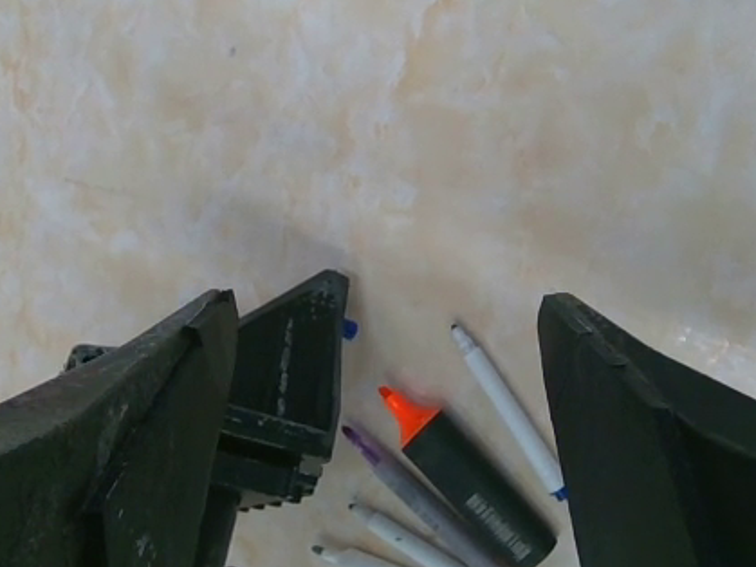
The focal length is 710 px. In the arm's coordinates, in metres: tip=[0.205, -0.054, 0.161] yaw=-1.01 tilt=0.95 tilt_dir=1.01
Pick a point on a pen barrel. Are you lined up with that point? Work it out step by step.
Pen barrel: pixel (504, 520)
Where the gripper would land, going straight down: (596, 263)
Error right in the picture ≈ -0.034 m
Error up in the picture ≈ -0.110 m
Picture right, in the arm's axes = (cos(yaw), sin(yaw)) = (cos(-1.01), sin(-1.01)) = (0.532, -0.847)
Picture up, in the arm's axes = (-sin(yaw), cos(yaw)) = (0.847, 0.532)
Move = error right × picture right + error up × picture up = -0.034 × (0.532, -0.847) + (-0.110) × (0.847, 0.532) = (-0.111, -0.030) m
Goal = tip + move = (0.205, -0.054) + (-0.111, -0.030) = (0.094, -0.084) m
Length of the move = √((-0.111)² + (-0.030)²) = 0.115 m
Lined up (within 0.02 m)? 0.115 ≥ 0.02, so no
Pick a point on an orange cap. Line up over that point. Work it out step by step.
Orange cap: pixel (412, 416)
Where the gripper would land, going straight down: (596, 263)
Error right in the picture ≈ -0.077 m
Error up in the picture ≈ -0.072 m
Picture right, in the arm's axes = (cos(yaw), sin(yaw)) = (cos(-1.01), sin(-1.01)) = (0.532, -0.847)
Picture up, in the arm's axes = (-sin(yaw), cos(yaw)) = (0.847, 0.532)
Move = error right × picture right + error up × picture up = -0.077 × (0.532, -0.847) + (-0.072) × (0.847, 0.532) = (-0.102, 0.027) m
Goal = tip + move = (0.205, -0.054) + (-0.102, 0.027) = (0.103, -0.027) m
Length of the move = √((-0.102)² + 0.027²) = 0.106 m
Lined up before moving (within 0.02 m)? 0.106 ≥ 0.02, so no
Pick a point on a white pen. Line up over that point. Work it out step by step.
White pen: pixel (415, 548)
Where the gripper would land, going straight down: (596, 263)
Error right in the picture ≈ -0.079 m
Error up in the picture ≈ -0.137 m
Picture right, in the arm's axes = (cos(yaw), sin(yaw)) = (cos(-1.01), sin(-1.01)) = (0.532, -0.847)
Picture up, in the arm's axes = (-sin(yaw), cos(yaw)) = (0.847, 0.532)
Move = error right × picture right + error up × picture up = -0.079 × (0.532, -0.847) + (-0.137) × (0.847, 0.532) = (-0.158, -0.006) m
Goal = tip + move = (0.205, -0.054) + (-0.158, -0.006) = (0.047, -0.060) m
Length of the move = √((-0.158)² + (-0.006)²) = 0.158 m
Lined up before moving (within 0.02 m)? 0.158 ≥ 0.02, so no
